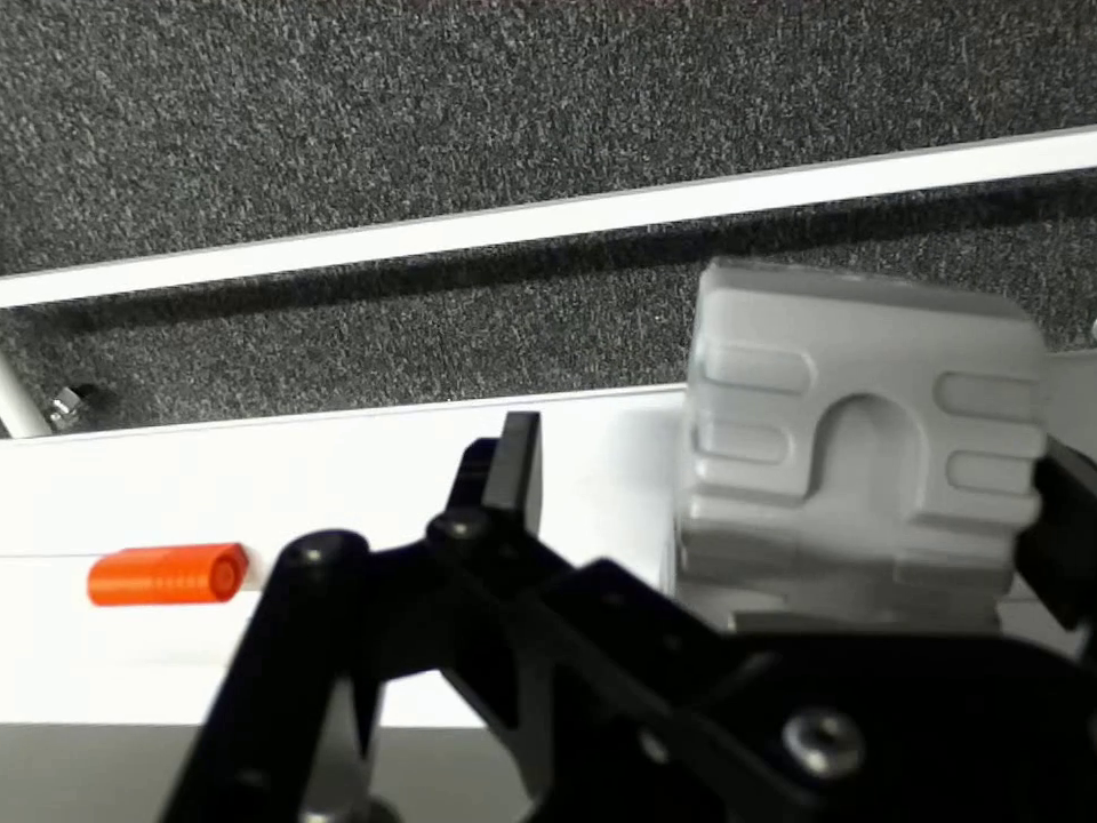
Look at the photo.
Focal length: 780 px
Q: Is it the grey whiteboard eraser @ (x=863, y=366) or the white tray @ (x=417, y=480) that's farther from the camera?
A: the white tray
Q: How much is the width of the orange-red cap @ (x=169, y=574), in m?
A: 0.017 m
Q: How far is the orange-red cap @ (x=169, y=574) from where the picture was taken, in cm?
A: 22.8 cm
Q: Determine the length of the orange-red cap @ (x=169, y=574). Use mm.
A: 46 mm
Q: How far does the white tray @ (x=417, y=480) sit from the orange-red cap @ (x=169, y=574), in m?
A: 0.079 m
